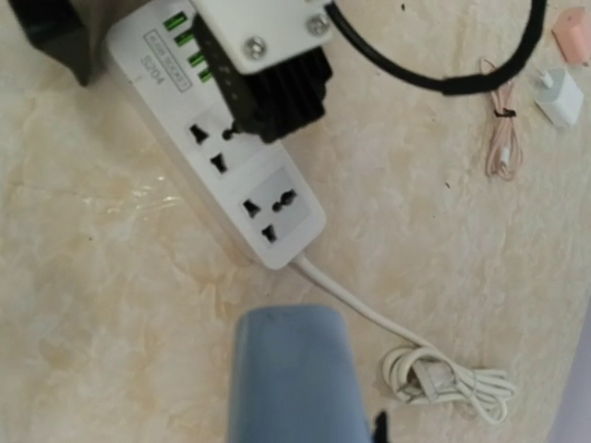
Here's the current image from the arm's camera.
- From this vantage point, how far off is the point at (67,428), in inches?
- Looks like 9.9 inches.
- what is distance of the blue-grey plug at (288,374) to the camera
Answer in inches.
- 3.4 inches.
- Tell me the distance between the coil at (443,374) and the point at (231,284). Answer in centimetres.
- Around 22.5 centimetres, point to point.
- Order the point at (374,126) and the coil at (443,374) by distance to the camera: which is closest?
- The point at (374,126) is the nearer one.
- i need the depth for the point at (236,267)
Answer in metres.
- The point at (236,267) sits about 0.291 metres away.
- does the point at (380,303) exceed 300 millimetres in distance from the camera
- yes
